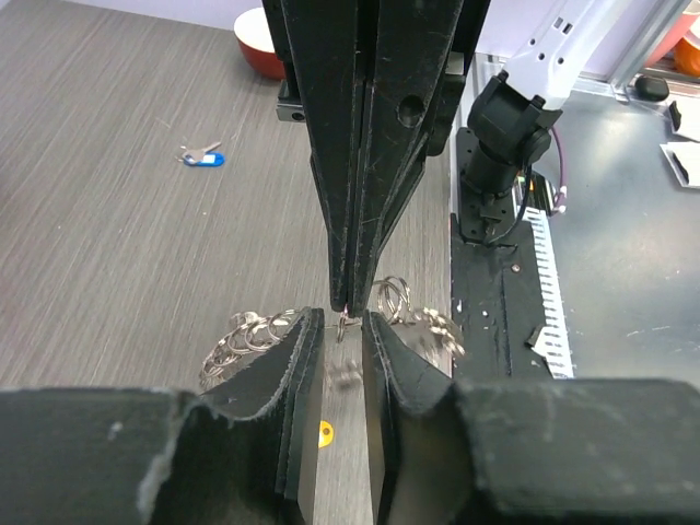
How far from the spot at pixel <643, 459> is the spot at pixel <243, 301> in cm? No need to be exact. Say it as you would aloud.
Forty-three centimetres
What depth would a depth sensor at the camera report for the spot at pixel <643, 459> in cm? No need to be exact. Say it as you would aloud.
Three centimetres
What depth does the camera see the spot at pixel <307, 109> at in cm? No need to be exact. Say it as you would aloud.
Fourteen centimetres
Camera-to-spot at pixel <72, 148> range in cm? No need to be exact. Say it as you would aloud.
Fifty-two centimetres
What's the camera's distance to the spot at pixel <183, 156> in cm? No need to be exact. Say it as you would aloud.
Fifty-three centimetres
Is the spot at pixel <276, 27> nearer to the point the photo was taken from than the spot at pixel <65, 353>? Return a boolean.
True
The spot at pixel <243, 301> is how far from the camera in cm? No need to be exact. Say it as you would aloud.
Forty-four centimetres
